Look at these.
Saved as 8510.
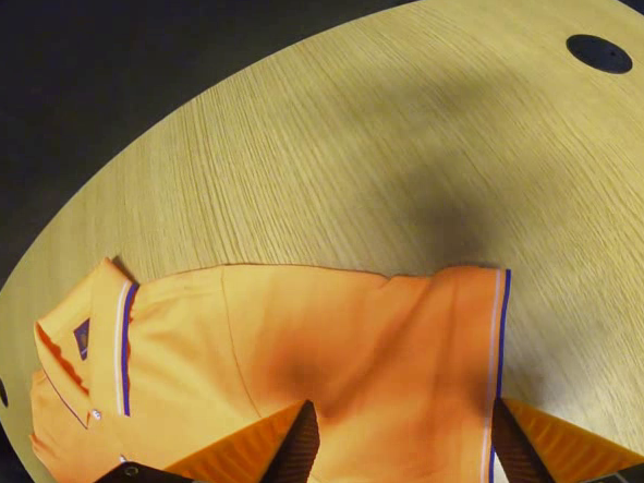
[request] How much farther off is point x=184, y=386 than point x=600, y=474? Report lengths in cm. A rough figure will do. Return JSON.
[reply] {"value_cm": 12}
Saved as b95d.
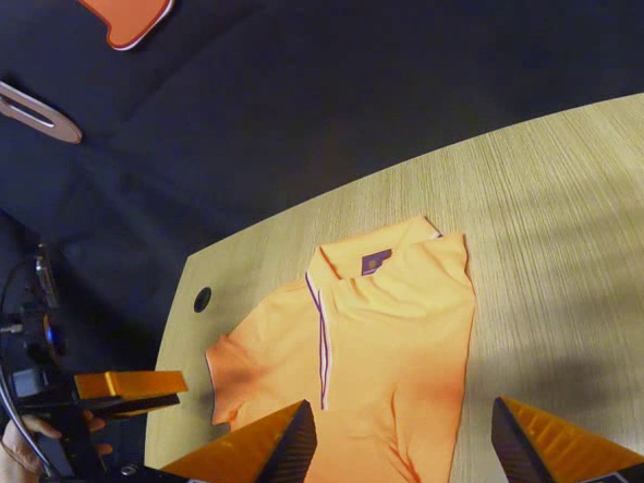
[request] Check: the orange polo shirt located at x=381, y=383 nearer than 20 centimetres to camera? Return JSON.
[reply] {"value": false}
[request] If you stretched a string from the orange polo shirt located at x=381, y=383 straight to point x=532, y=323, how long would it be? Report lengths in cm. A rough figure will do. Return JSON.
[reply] {"value_cm": 15}
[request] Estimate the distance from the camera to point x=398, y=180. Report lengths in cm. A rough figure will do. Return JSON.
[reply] {"value_cm": 45}
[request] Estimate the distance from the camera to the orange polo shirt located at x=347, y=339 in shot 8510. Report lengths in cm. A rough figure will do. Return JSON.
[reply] {"value_cm": 16}
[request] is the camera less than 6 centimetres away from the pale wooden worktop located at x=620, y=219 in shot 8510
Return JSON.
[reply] {"value": false}
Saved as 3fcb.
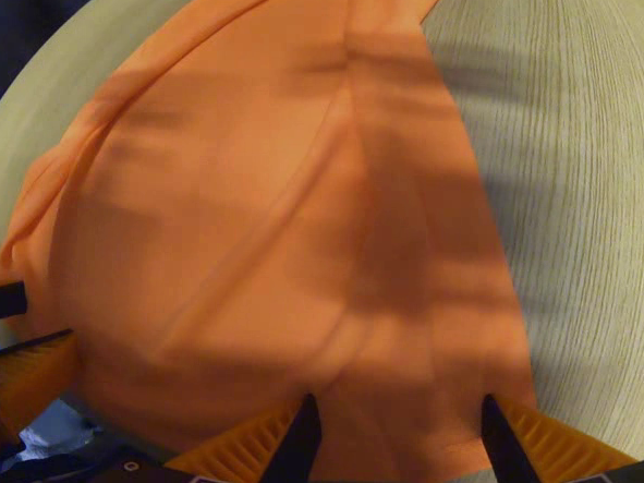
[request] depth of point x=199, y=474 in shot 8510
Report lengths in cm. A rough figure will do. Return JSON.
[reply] {"value_cm": 8}
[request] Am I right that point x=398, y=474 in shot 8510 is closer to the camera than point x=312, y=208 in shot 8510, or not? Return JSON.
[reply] {"value": true}
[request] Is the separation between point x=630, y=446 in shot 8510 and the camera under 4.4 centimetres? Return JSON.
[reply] {"value": false}
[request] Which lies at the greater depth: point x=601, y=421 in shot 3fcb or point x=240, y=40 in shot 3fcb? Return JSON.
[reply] {"value": "point x=240, y=40 in shot 3fcb"}
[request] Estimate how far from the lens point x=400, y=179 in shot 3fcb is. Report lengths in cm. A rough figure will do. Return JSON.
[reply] {"value_cm": 14}
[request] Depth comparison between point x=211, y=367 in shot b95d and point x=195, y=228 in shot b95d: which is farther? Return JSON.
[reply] {"value": "point x=195, y=228 in shot b95d"}
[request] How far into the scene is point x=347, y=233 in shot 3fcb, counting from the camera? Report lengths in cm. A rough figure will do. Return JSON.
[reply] {"value_cm": 14}
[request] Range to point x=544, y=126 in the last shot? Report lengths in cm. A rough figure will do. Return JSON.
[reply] {"value_cm": 14}
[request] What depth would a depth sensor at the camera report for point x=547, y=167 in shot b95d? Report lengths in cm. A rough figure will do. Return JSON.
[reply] {"value_cm": 31}
